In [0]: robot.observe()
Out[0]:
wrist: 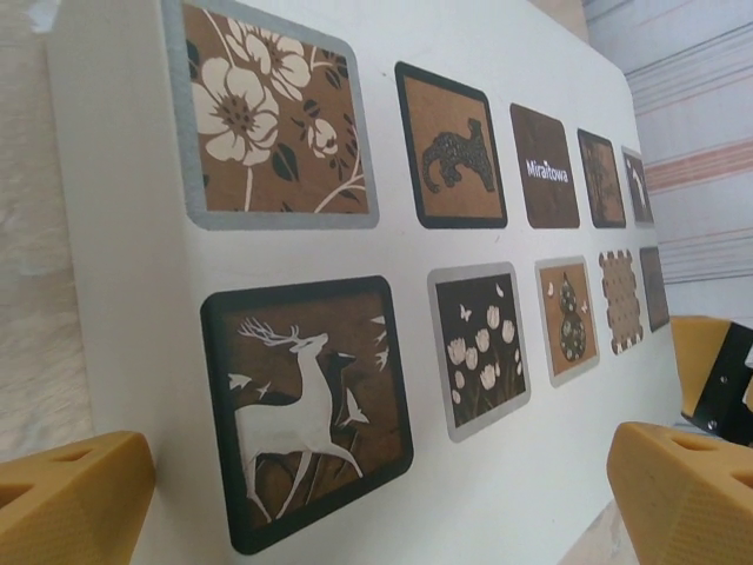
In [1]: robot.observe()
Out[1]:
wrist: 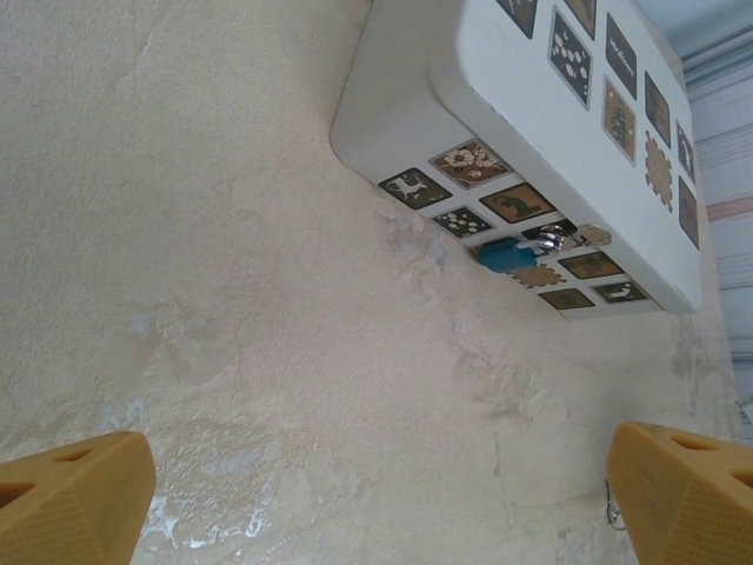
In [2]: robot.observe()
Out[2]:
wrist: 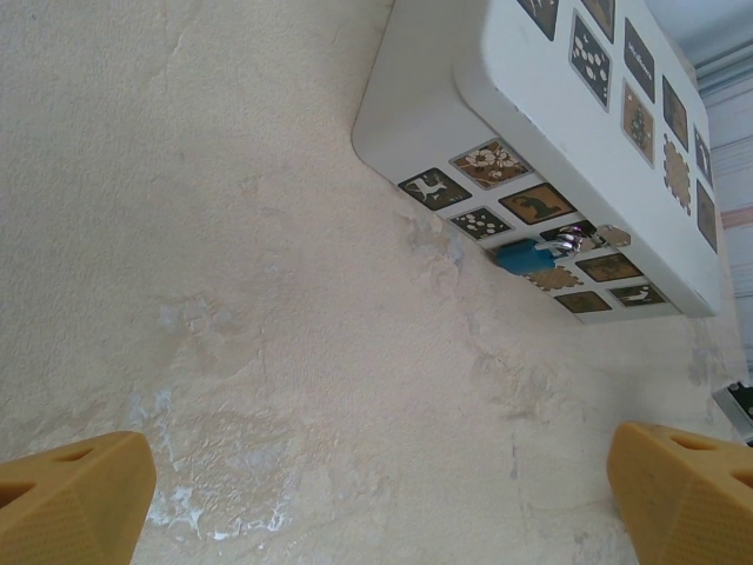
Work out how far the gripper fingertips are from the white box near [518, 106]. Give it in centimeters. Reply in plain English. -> Distance from the fingertips to the white box near [518, 106]: 13.8cm.
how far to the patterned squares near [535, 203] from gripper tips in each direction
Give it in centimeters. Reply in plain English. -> The displacement from the fingertips to the patterned squares near [535, 203] in the end-effector frame is 7.9cm right, 0.7cm up and 15.1cm forward.
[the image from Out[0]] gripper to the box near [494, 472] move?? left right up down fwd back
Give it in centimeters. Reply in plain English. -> Reaching the box near [494, 472] means the fingers travel 3.0cm right, 2.3cm down and 1.3cm forward.
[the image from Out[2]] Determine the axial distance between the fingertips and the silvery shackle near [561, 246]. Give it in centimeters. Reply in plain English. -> The forward offset of the silvery shackle near [561, 246] from the gripper's fingertips along the tool axis is 15.9cm.
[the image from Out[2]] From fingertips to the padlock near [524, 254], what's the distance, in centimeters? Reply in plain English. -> The separation between the fingertips and the padlock near [524, 254] measures 19.3cm.
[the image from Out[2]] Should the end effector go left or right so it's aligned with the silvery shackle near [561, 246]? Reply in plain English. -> With respect to the fingers, the silvery shackle near [561, 246] is located on the right.
